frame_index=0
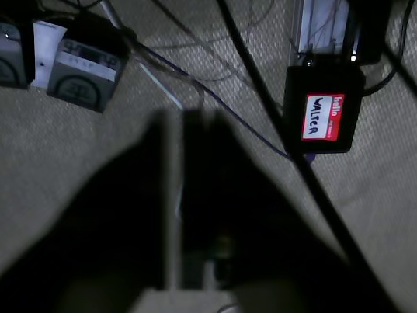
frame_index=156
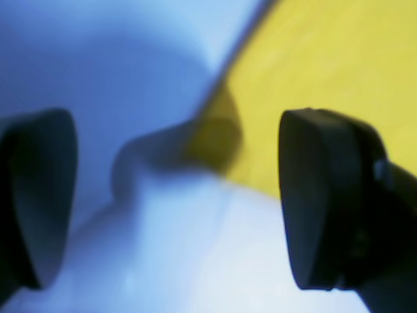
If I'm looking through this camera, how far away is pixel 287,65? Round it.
The camera is 13 cm from pixel 287,65.

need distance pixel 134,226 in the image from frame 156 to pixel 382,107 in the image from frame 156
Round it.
9 cm

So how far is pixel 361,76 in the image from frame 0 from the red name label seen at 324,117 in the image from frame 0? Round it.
7 cm

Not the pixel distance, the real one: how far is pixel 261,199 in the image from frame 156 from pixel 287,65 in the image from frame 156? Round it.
Straight line: 4 cm.

